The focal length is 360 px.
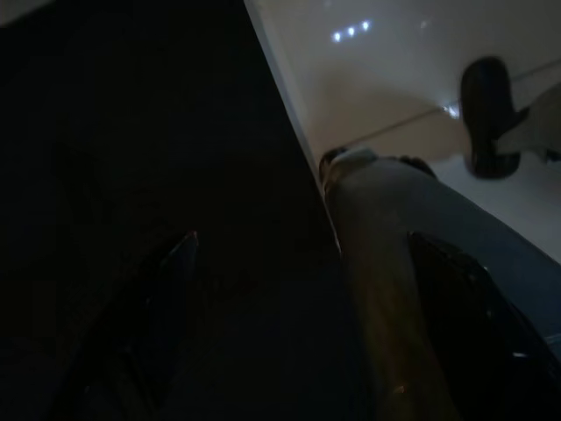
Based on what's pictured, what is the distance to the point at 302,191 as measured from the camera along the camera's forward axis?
1.963 feet

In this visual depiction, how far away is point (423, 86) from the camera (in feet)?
1.875

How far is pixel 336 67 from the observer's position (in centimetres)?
57.2

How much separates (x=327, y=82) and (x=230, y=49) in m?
0.163

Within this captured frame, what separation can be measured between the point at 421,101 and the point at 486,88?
97 mm

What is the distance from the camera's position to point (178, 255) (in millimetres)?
95

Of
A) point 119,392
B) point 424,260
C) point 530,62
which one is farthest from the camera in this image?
point 530,62

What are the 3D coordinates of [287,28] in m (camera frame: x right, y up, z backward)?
(0.004, 0.285, -0.564)

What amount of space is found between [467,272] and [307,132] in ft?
1.741

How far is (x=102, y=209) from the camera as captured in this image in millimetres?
658

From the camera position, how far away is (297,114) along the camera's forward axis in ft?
1.934

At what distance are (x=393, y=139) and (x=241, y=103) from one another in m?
0.253

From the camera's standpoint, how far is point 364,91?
0.576 meters

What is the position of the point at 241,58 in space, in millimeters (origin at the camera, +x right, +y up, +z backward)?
(-69, 239, -569)

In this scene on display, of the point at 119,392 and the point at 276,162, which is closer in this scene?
the point at 119,392

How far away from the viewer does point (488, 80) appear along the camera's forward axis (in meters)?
0.544

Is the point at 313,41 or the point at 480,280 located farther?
the point at 313,41

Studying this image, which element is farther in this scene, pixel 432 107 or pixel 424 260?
pixel 432 107

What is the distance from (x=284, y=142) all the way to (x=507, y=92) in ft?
1.170

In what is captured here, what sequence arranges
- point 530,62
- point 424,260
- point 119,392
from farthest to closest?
point 530,62, point 424,260, point 119,392

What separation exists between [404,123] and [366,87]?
8.4 centimetres

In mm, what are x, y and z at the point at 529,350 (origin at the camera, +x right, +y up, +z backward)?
(45, -26, -65)

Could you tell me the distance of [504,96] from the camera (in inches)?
21.75
